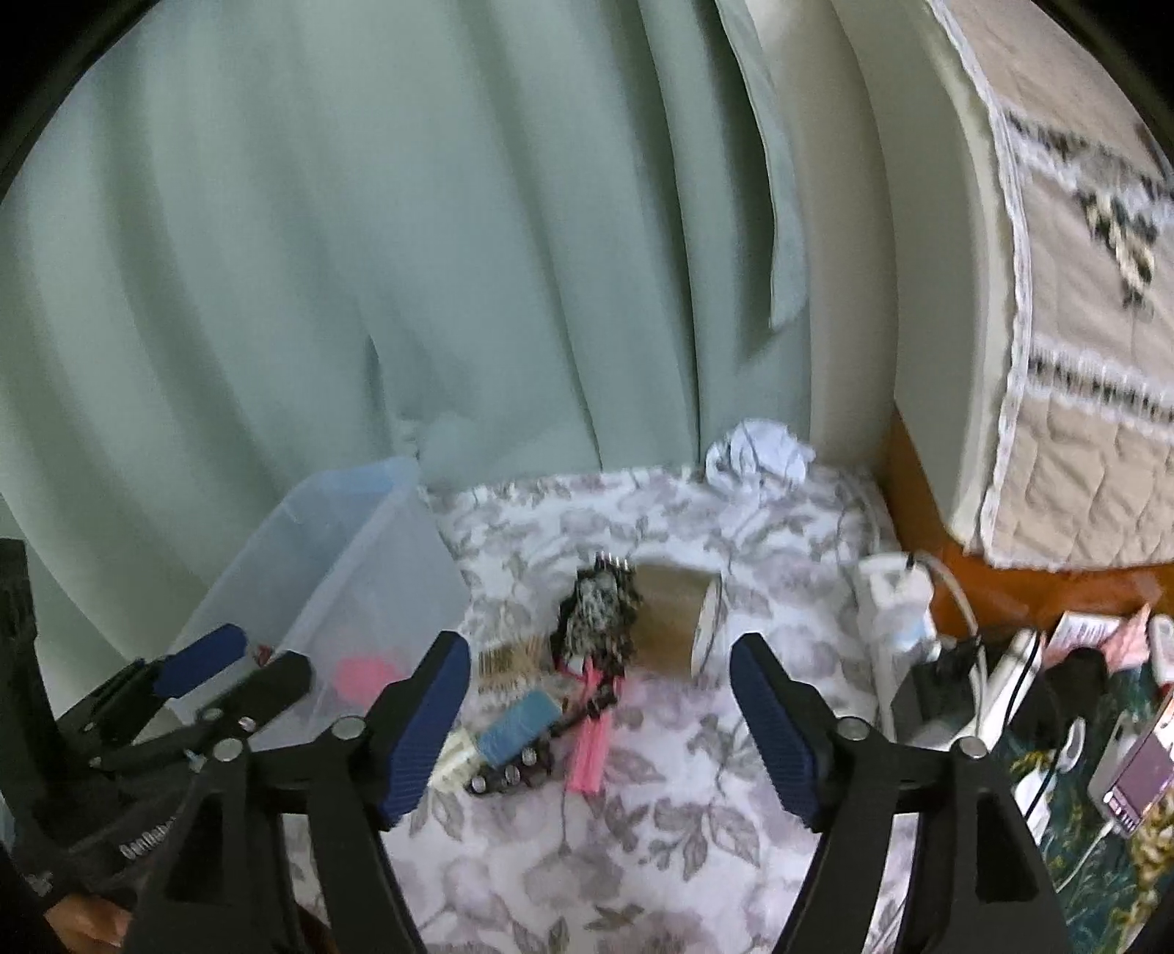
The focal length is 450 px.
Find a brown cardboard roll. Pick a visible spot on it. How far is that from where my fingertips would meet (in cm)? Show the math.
Where the fingertips would meet: at (600, 639), depth ≈ 12.9 cm
Brown cardboard roll: at (674, 627), depth ≈ 27.9 cm
Ahead = object depth − fingertip depth = 27.9 − 12.9 = 15.0 cm
Right of the fingertips ≈ 4.9 cm
Down from the fingertips ≈ 3.5 cm
Total distance = √(ahead² + right² + down²) = √(15.0² + 4.9² + 3.5²) = 16.2 cm
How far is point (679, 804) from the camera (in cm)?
25.0
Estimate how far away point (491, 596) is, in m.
0.451
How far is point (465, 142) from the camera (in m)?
0.298
